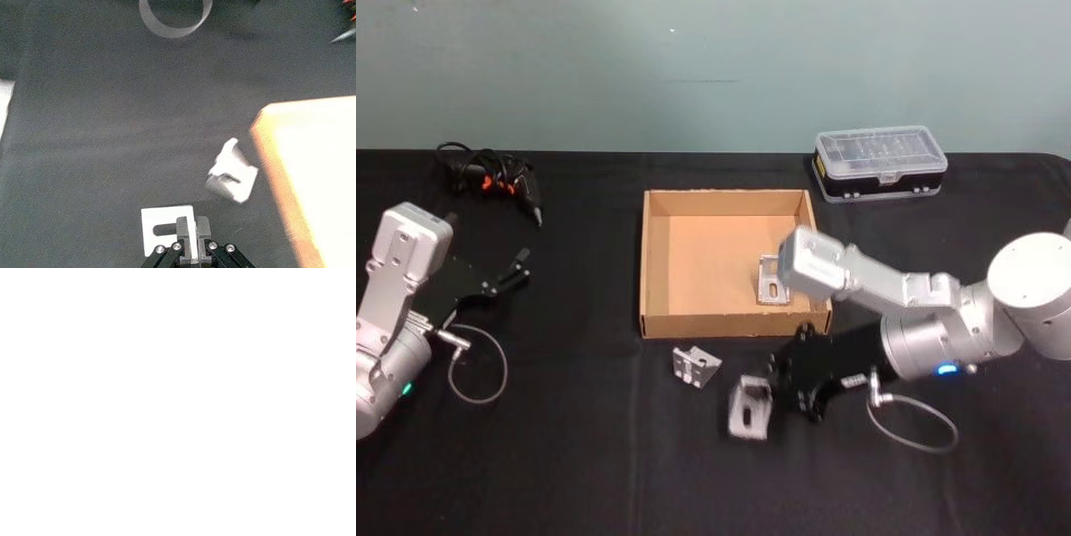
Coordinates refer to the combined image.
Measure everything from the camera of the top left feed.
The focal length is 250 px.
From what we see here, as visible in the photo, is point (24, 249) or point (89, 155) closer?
point (24, 249)

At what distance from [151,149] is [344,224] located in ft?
0.670

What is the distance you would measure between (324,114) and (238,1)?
245mm

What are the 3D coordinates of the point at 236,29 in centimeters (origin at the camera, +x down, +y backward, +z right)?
(-15.6, -37.4, 8.7)

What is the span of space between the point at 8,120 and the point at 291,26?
16.31 inches

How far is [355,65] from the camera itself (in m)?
0.360

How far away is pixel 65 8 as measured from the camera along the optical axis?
36.2cm

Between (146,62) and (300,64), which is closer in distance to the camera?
(146,62)

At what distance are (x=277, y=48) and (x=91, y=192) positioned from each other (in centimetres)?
31.6

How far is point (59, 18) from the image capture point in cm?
35.0

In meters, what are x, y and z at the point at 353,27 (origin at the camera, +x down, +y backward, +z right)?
(-0.157, -0.372, 0.260)

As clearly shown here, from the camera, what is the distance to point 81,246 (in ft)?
0.684

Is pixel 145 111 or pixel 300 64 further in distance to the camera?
pixel 300 64

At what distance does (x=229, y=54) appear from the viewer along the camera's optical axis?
34.5 cm

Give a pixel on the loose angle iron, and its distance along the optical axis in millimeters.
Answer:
[232,176], 250 millimeters

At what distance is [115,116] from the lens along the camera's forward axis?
0.278 meters

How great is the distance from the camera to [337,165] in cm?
27.2

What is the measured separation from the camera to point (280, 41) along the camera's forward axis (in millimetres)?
370
